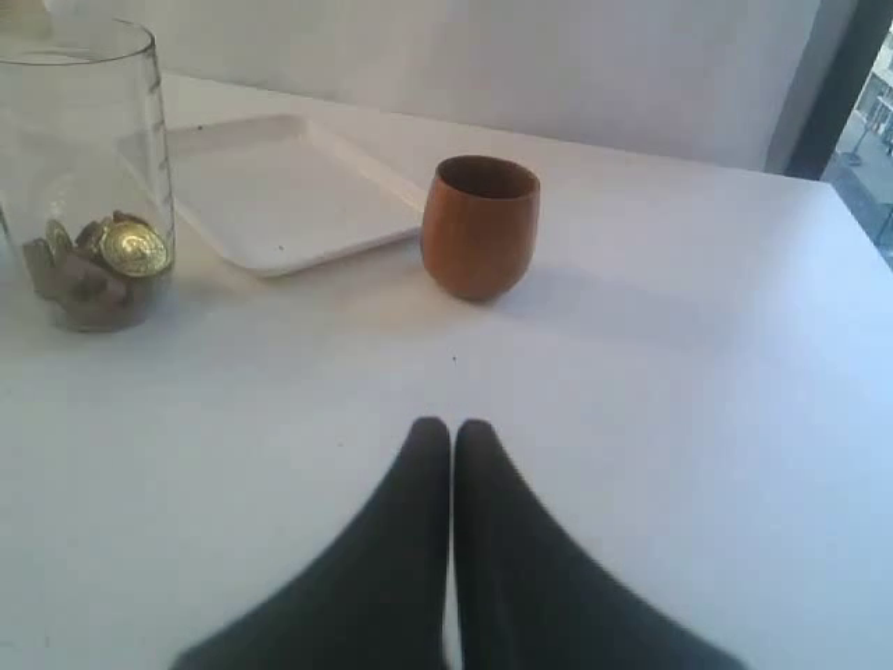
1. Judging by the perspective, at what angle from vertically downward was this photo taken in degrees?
53°
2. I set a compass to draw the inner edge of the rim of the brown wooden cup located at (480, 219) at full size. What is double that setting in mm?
60 mm
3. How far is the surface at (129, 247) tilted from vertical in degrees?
0°
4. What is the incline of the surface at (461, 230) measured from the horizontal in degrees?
84°
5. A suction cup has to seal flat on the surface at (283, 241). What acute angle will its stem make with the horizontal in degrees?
89°
